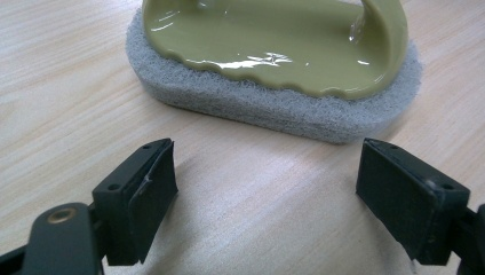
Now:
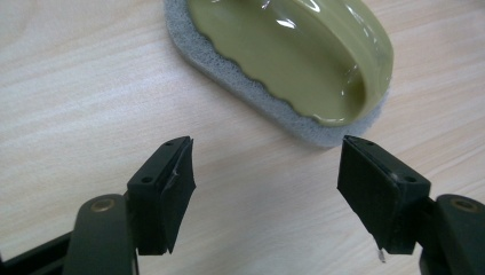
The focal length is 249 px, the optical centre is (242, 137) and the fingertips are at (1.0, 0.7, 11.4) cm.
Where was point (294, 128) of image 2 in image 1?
[317, 115]
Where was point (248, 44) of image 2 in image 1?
[219, 43]
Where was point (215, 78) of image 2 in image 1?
[198, 98]
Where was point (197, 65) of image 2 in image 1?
[173, 91]
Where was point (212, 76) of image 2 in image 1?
[193, 96]
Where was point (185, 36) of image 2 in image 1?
[152, 65]
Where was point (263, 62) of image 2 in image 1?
[243, 54]
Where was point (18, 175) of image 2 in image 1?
out of view
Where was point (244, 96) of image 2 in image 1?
[237, 102]
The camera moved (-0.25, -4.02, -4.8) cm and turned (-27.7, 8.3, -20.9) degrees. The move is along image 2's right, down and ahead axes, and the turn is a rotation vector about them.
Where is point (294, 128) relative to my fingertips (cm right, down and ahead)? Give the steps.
Same point in image 1: (317, 115)
Lens distortion: small
Corrected for the turn = (317, 115) rotated by (27.7, -8.3, 20.9) degrees = (314, 11)
Parallax in y = 11 - 128 = -117 px
Pixels from centre = 11 - 137 = -126 px
Depth = (focal length * move down - pixels from centre * move ahead) / parallax = (249 * (-4.02) - (-126) * (-4.8)) / (-117) = (-1000.98 - 604.8) / (-117) = -1605.78 / (-117) = 13.7 cm
Right of the camera = (x - centre x) * depth / focal length = (294 - 242) * 13.7 / 249 = 2.9 cm
Down from the camera = (y - centre y) * depth / focal length = (128 - 137) * 13.7 / 249 = -0.5 cm
Offset = (right, down, depth) - fingertips = (2.9, -0.5, 13.7) - (1.0, 0.7, 11.4) = (1.9, -1.2, 2.3) cm
If I closed now, would that point be between the fingertips? no
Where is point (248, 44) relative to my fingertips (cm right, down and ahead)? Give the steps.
Same point in image 1: (219, 43)
Lens distortion: small
Corrected for the turn = (219, 43) rotated by (27.7, -8.3, 20.9) degrees = (244, -156)
Parallax in y = -156 - 44 = -200 px
Pixels from centre = -156 - 137 = -293 px
Depth = (focal length * move down - pixels from centre * move ahead) / parallax = (249 * (-4.02) - (-293) * (-4.8)) / (-200) = (-1000.98 - 1406.4) / (-200) = -2407.38 / (-200) = 12.0 cm
Right of the camera = (x - centre x) * depth / focal length = (248 - 242) * 12.0 / 249 = 0.3 cm
Down from the camera = (y - centre y) * depth / focal length = (44 - 137) * 12.0 / 249 = -4.5 cm
Offset = (right, down, depth) - fingertips = (0.3, -4.5, 12.0) - (1.0, 0.7, 11.4) = (-0.7, -5.2, 0.6) cm
If I closed now, would that point be between the fingertips? no
